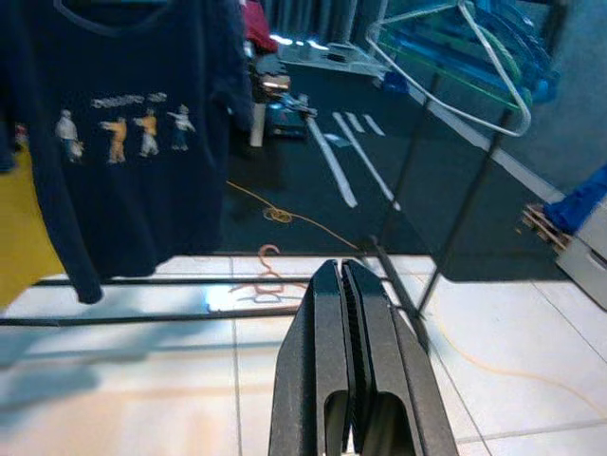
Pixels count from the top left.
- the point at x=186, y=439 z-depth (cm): 74.5
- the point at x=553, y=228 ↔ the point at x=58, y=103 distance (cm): 167.0
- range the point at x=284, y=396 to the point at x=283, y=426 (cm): 0.5
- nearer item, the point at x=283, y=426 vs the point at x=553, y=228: point at x=283, y=426
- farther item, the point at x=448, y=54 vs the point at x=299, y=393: point at x=448, y=54
